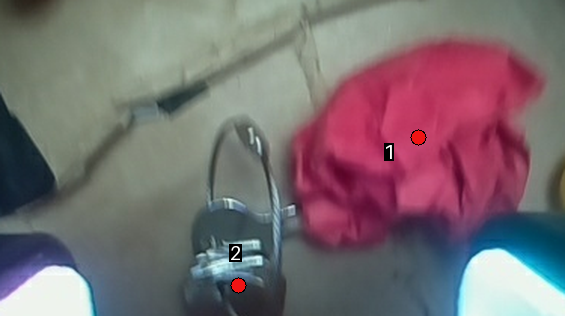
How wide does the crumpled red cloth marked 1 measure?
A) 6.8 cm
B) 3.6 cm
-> B)
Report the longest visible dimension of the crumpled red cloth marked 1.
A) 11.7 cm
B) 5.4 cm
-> B)
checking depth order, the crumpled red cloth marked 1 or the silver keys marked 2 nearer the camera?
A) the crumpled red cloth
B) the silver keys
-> A)
